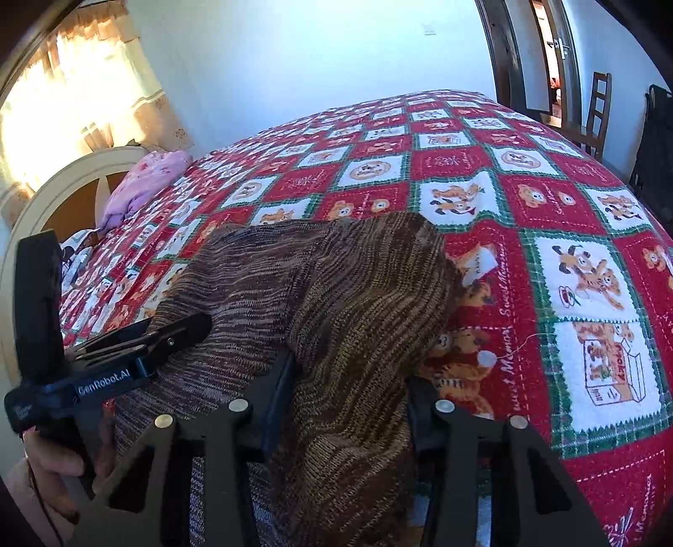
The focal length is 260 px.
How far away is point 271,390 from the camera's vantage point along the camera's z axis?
3.35 inches

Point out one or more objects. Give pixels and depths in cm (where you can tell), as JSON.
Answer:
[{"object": "wooden chair", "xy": [597, 110]}, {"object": "pink cloth", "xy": [147, 184], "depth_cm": 89.8}, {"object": "cream headboard", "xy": [63, 189]}]

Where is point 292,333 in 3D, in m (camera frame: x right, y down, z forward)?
(-0.018, 0.023, 0.111)

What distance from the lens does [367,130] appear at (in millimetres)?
422

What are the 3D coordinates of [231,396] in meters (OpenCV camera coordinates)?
(-0.047, 0.052, 0.101)

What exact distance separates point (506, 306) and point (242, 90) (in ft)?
6.941

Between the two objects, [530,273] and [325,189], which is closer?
[530,273]

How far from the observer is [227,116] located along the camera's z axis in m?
1.598

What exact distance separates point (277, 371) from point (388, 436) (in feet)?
0.162

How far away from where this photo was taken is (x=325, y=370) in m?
0.099

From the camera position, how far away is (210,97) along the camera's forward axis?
1480 mm

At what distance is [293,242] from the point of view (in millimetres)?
155

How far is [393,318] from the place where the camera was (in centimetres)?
9.9

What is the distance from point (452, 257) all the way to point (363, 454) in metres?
0.118

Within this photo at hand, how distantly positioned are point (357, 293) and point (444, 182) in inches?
6.37

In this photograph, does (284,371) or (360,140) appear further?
(360,140)

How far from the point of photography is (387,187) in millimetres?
227
